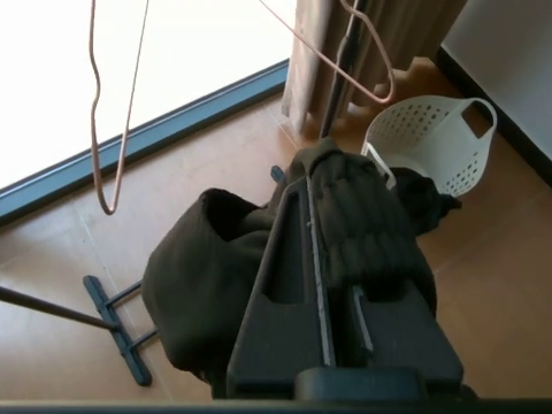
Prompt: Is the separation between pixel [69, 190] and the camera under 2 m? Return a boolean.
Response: true

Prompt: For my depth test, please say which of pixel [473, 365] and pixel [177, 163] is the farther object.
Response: pixel [177, 163]

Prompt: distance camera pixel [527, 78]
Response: 1.23 m

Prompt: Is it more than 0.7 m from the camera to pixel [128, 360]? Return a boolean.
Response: true

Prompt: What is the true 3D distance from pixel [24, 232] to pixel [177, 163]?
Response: 0.56 m

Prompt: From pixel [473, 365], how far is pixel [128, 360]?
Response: 1.13 m

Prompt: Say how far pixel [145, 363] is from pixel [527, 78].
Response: 1.56 m

